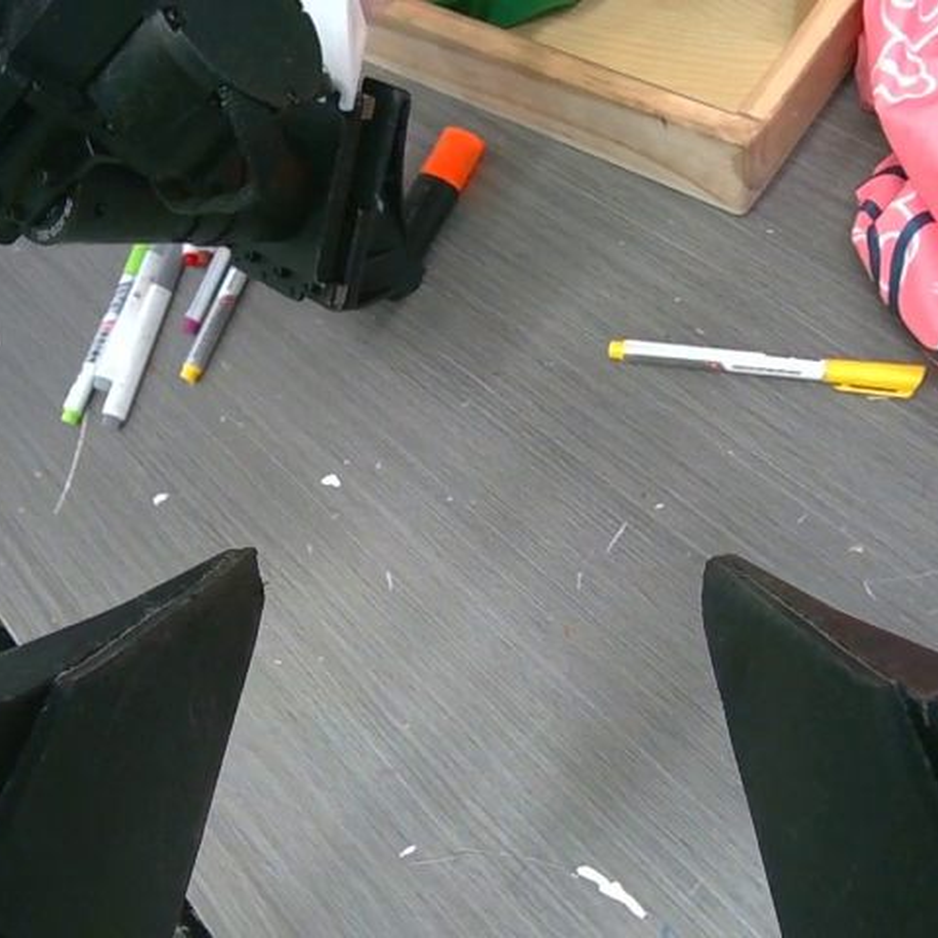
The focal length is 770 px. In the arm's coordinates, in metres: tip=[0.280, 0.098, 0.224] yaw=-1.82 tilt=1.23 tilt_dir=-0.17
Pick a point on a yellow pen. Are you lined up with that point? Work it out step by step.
Yellow pen: pixel (880, 380)
Spot straight below the gripper: (594, 672)
Error right in the image ≈ 0.135 m
Error up in the image ≈ 0.121 m
Image right, in the arm's axes = (cos(yaw), sin(yaw)) = (cos(-1.82), sin(-1.82)) = (-0.247, -0.969)
Image up, in the arm's axes = (-sin(yaw), cos(yaw)) = (0.969, -0.247)
Move = error right × image right + error up × image up = 0.135 × (-0.247, -0.969) + 0.121 × (0.969, -0.247) = (0.084, -0.161) m
Target = tip + move = (0.280, 0.098) + (0.084, -0.161) = (0.364, -0.063) m
Length of the move = √(0.084² + (-0.161)²) = 0.182 m
Lined up (within 0.02 m)? 0.182 ≥ 0.02, so no
